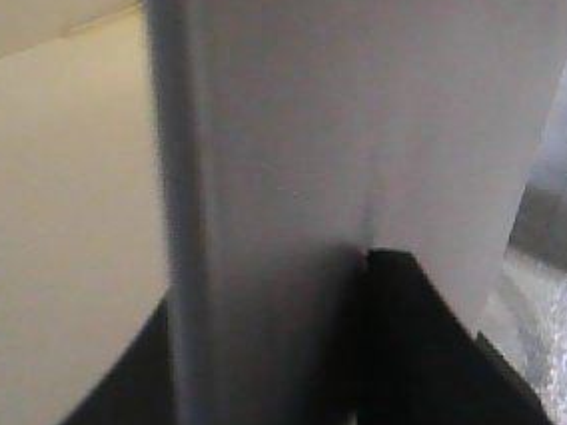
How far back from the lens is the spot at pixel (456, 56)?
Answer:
15.3 centimeters
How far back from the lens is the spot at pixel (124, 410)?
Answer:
8.5 centimeters
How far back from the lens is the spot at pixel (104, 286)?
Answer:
32.2 centimeters
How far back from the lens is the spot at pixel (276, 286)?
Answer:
9.5 centimeters
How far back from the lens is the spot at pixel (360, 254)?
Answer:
11.6 centimeters
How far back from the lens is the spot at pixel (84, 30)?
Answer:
56.6 centimeters
